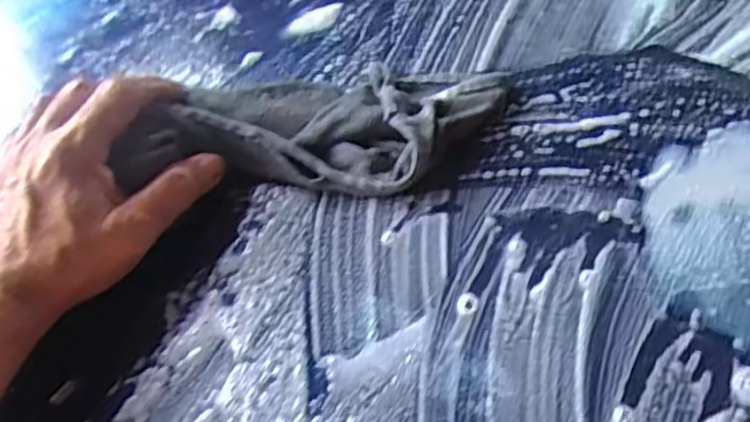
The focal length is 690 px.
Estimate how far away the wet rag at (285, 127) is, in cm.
41.0
